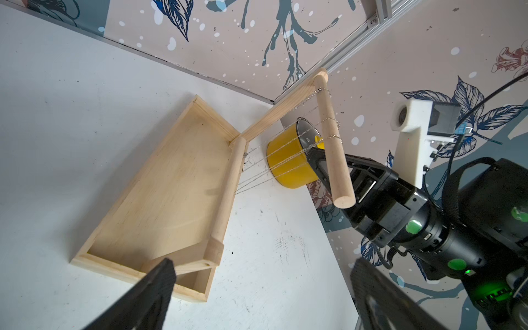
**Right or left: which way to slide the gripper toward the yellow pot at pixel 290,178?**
right

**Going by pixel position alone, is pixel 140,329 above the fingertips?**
no

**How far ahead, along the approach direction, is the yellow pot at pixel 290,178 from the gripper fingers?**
0.368 m

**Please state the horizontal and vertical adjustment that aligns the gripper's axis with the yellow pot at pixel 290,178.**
right 0.076 m; down 0.177 m

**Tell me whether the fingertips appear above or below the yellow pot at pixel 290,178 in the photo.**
below

